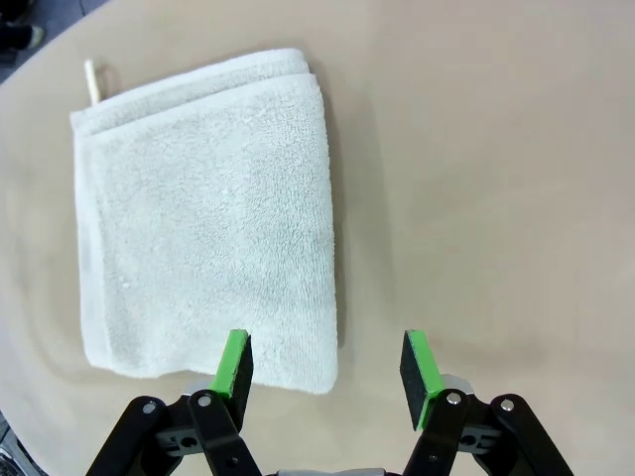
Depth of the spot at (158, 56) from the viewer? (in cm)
19.0cm.
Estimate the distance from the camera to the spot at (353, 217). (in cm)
19.6cm.
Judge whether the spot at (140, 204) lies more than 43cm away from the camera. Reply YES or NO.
NO.
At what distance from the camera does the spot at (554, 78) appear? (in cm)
14.9cm.
